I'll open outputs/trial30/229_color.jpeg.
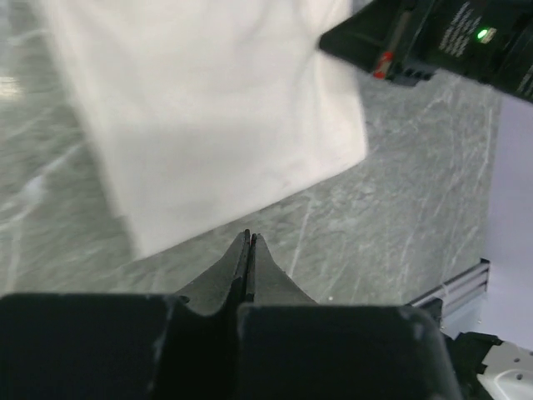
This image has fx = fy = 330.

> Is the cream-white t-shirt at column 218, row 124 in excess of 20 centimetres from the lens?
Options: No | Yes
Yes
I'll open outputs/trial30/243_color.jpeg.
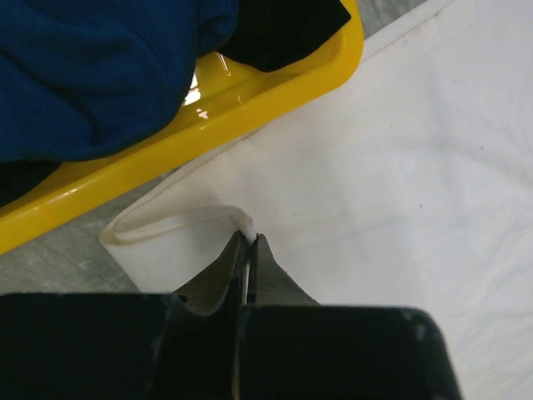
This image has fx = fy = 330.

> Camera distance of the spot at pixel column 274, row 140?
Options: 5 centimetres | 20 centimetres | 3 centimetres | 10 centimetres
20 centimetres
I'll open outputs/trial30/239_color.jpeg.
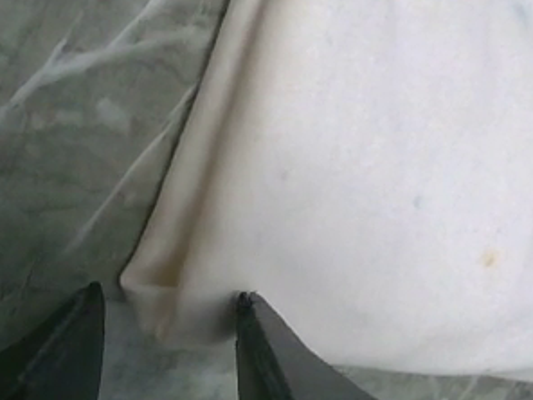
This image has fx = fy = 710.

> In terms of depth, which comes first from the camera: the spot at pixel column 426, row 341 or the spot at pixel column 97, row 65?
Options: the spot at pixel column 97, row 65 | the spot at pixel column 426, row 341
the spot at pixel column 97, row 65
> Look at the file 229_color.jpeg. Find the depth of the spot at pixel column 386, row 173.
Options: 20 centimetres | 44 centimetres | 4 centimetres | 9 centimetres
44 centimetres
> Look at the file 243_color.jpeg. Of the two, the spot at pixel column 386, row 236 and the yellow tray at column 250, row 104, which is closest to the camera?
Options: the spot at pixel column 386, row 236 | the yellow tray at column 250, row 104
the yellow tray at column 250, row 104
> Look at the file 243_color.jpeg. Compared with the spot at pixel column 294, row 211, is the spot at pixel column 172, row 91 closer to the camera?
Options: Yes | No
Yes
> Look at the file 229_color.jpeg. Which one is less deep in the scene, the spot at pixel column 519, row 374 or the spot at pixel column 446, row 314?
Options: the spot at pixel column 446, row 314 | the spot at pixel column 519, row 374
the spot at pixel column 519, row 374
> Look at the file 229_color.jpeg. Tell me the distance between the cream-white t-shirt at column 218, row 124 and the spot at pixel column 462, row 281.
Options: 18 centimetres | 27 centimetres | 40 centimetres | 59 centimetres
59 centimetres
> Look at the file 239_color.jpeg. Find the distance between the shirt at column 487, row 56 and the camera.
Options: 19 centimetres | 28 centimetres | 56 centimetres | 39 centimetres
19 centimetres
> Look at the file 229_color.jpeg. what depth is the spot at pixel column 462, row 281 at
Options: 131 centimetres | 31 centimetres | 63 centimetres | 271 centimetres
63 centimetres
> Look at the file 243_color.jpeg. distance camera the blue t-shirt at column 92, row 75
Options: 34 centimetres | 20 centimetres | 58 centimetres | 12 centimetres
12 centimetres
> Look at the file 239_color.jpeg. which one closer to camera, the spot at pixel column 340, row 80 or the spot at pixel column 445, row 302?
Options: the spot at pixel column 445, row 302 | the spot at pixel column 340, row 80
the spot at pixel column 340, row 80
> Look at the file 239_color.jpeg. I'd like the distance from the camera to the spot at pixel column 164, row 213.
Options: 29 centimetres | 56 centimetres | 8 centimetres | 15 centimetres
15 centimetres
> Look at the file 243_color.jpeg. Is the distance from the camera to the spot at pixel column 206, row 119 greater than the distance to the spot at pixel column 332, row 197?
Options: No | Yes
No
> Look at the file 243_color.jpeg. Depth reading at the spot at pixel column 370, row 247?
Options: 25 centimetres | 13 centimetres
25 centimetres
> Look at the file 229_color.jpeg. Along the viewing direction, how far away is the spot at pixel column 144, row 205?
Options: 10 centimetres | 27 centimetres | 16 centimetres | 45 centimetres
27 centimetres
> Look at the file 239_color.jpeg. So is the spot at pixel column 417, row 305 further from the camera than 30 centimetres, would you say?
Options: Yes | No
No
